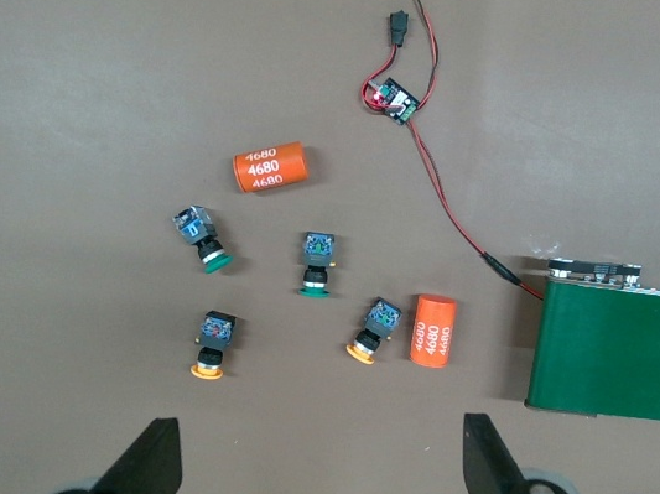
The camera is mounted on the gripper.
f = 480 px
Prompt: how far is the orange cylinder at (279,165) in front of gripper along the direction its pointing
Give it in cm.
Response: around 39.7 centimeters

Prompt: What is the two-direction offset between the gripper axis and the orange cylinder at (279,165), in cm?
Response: 7.8 centimeters to the left, then 11.8 centimeters up

